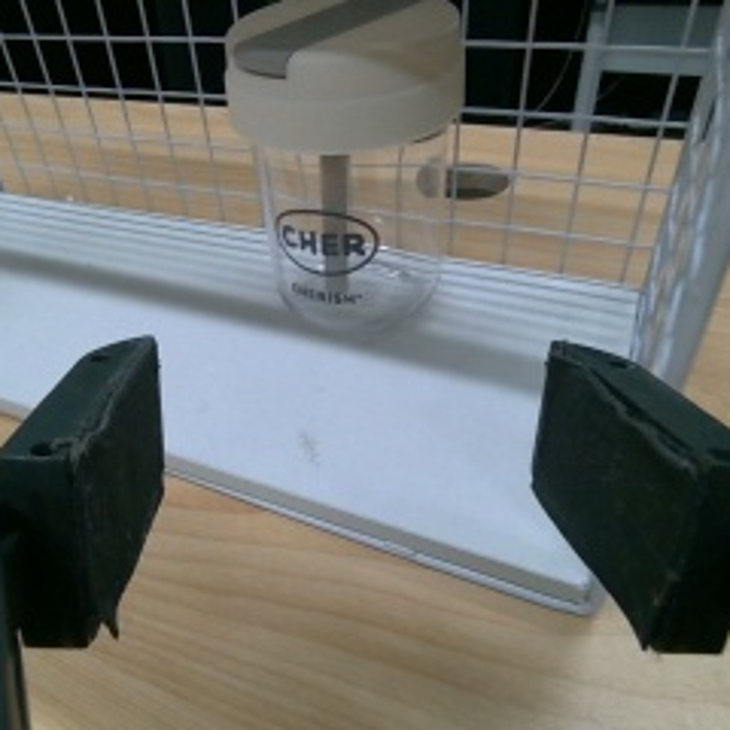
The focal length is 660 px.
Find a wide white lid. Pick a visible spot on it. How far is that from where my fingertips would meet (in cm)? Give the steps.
Where the fingertips would meet: at (349, 403), depth ≈ 11.2 cm
Wide white lid: at (345, 68), depth ≈ 19.9 cm
Forward = object depth - fingertip depth = 19.9 - 11.2 = 8.7 cm
Right of the fingertips ≈ 0.6 cm
Down from the fingertips ≈ -9.6 cm
Distance = √(forward² + right² + down²) = √(8.7² + 0.6² + (-9.6)²) = 13.0 cm
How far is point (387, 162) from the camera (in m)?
0.221
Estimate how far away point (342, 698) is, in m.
0.184
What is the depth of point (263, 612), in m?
0.206
